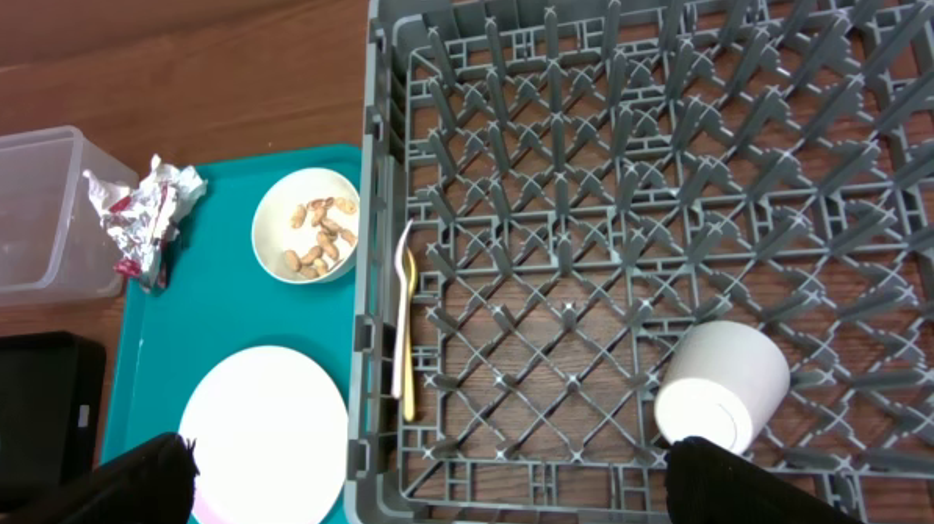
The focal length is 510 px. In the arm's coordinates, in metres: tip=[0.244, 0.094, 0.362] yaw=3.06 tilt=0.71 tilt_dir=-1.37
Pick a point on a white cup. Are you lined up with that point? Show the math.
White cup: pixel (723, 388)
Where the gripper would land, going straight down: (532, 418)
Gap right in the picture ~ 0.121 m
Gap up in the picture ~ 0.021 m
Picture right, in the arm's axes = (cos(yaw), sin(yaw)) = (cos(3.06), sin(3.06)) = (-0.997, 0.082)
Picture up, in the arm's axes = (-sin(yaw), cos(yaw)) = (-0.082, -0.997)
Move = gap right * picture right + gap up * picture up = 0.121 * (-0.997, 0.082) + 0.021 * (-0.082, -0.997) = (-0.122, -0.011) m
Target = tip + move = (0.244, 0.094) + (-0.122, -0.011) = (0.122, 0.083) m
Distance to move = sqrt((-0.122)**2 + (-0.011)**2) = 0.122 m
Lined up (within 0.02 m)? 0.122 >= 0.02, so no
